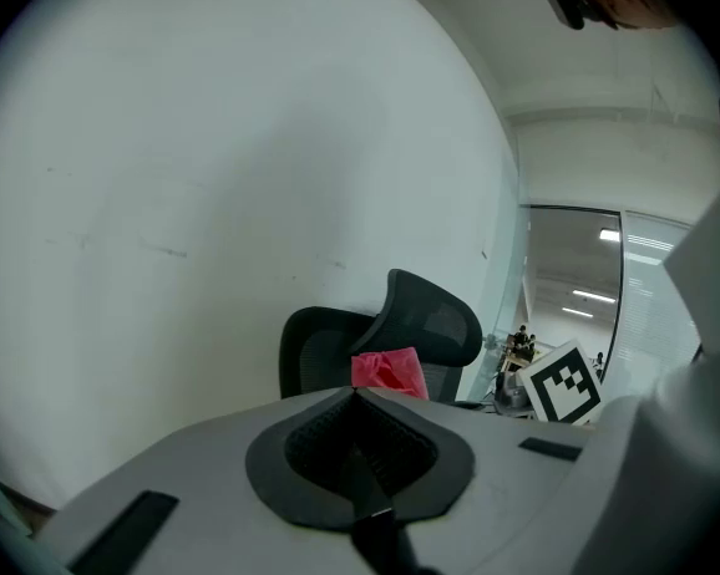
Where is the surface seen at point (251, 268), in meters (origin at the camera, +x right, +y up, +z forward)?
(-0.173, 0.032, 0.273)

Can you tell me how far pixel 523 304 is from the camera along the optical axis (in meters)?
4.028

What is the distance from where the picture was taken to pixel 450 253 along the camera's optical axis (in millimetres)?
642

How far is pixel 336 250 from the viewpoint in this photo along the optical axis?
36.6cm

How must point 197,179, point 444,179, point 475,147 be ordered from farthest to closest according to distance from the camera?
1. point 475,147
2. point 444,179
3. point 197,179

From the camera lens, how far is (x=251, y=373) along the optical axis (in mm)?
283

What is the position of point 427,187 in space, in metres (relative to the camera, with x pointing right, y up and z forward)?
(0.205, 0.303, 0.518)

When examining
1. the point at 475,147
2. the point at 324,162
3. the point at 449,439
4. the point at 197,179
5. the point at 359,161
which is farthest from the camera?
the point at 475,147

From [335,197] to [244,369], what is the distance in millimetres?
360

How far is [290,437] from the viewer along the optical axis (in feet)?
0.185

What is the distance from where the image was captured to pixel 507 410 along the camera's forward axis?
0.405 ft

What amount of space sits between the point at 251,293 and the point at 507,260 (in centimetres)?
128.8

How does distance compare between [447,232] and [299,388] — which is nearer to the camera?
[299,388]

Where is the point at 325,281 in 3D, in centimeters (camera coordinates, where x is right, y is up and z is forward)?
(-6.6, 1.1, 35.9)

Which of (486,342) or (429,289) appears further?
(486,342)

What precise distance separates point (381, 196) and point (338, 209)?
0.128 m

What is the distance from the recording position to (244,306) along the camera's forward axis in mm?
273

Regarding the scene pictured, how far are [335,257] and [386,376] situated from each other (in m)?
0.256

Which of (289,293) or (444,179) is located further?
(444,179)

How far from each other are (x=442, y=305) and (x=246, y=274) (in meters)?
0.393

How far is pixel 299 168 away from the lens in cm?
29.6

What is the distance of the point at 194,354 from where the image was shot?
0.226 m

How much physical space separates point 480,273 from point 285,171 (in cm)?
93.6
